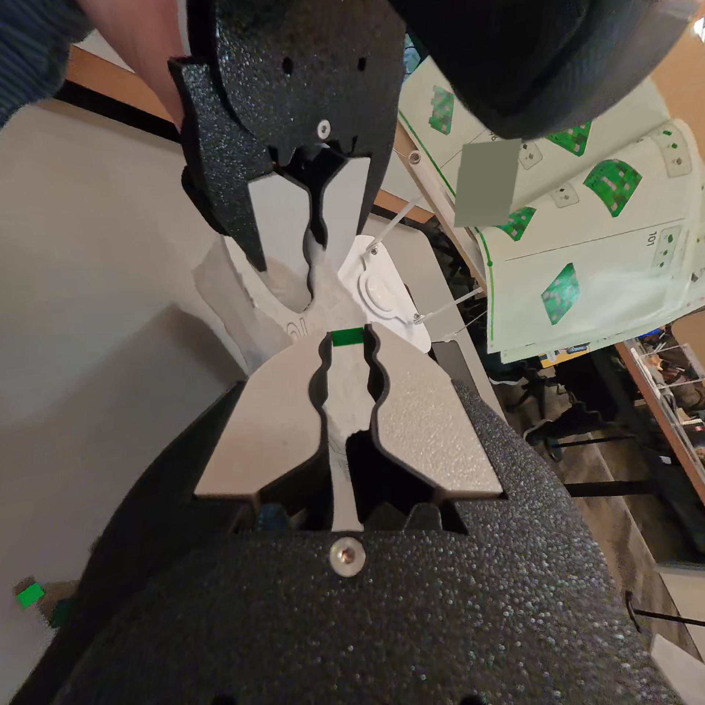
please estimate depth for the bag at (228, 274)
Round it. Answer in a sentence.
Looking through the camera, the bag at (228, 274) is about 16 cm away.
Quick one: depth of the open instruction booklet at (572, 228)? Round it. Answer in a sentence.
Seen from the camera, the open instruction booklet at (572, 228) lies at a depth of 26 cm.
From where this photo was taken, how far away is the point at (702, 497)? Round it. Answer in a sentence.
The z-distance from the camera to the point at (702, 497) is 111 cm.
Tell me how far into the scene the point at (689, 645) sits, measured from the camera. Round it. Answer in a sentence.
The range from the camera to the point at (689, 645) is 271 cm.
